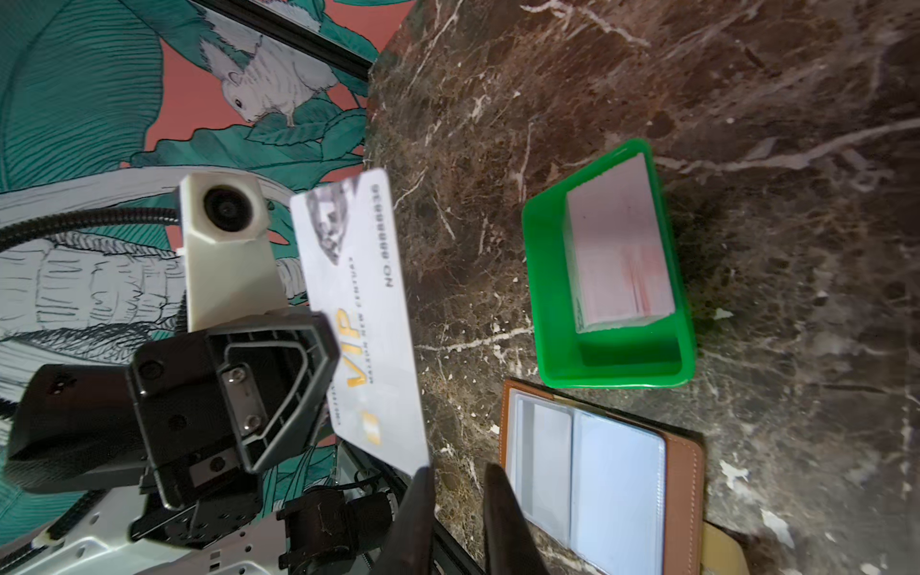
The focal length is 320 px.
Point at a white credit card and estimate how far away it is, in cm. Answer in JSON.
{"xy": [343, 214], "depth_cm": 10.6}
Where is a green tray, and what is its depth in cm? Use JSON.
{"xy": [647, 356], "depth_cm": 20.9}
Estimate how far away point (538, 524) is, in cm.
26.0
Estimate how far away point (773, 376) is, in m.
0.16
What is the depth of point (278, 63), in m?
0.65
